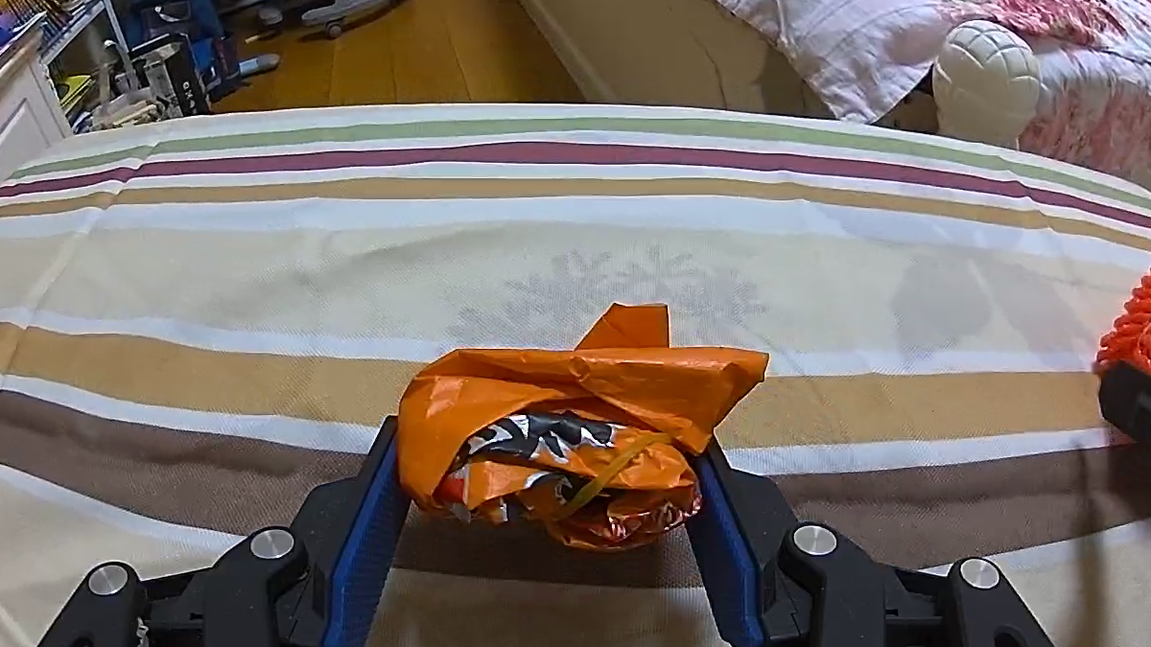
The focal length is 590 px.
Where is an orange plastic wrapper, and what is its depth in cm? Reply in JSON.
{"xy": [578, 441], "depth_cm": 8.8}
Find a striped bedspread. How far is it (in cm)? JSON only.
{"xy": [178, 328], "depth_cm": 17.2}
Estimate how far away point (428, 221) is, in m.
0.20
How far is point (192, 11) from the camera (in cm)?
133.8
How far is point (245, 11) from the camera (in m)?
1.95
